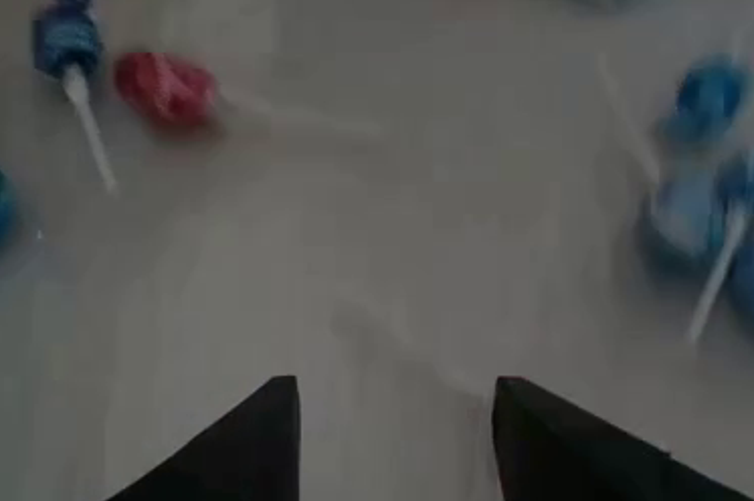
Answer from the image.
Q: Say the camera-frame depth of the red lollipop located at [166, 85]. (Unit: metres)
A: It's about 0.186 m away.
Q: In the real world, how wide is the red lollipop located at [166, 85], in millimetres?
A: It's about 20 mm across.
